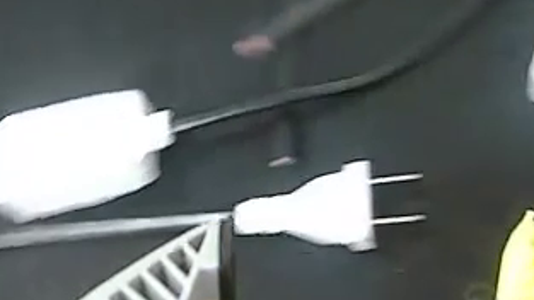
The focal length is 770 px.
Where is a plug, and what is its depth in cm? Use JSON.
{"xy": [330, 210], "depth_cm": 22.2}
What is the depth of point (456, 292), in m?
0.216
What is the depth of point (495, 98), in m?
0.238
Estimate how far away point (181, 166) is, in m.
0.254
